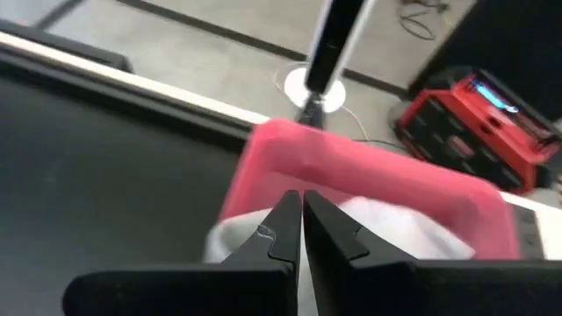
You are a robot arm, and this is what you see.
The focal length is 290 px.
The depth of point [105, 161] is 0.24 m.
The estimated distance from point [142, 17] to point [435, 84] is 1.47 m.
Between point [248, 18] and point [439, 159], the one more in the foreground is point [439, 159].
The range from the camera to point [56, 74] is 0.25 m.
Point [142, 17] appears at a camera distance of 1.52 m.
Measured from the camera, point [435, 84] is 1.10 m away.
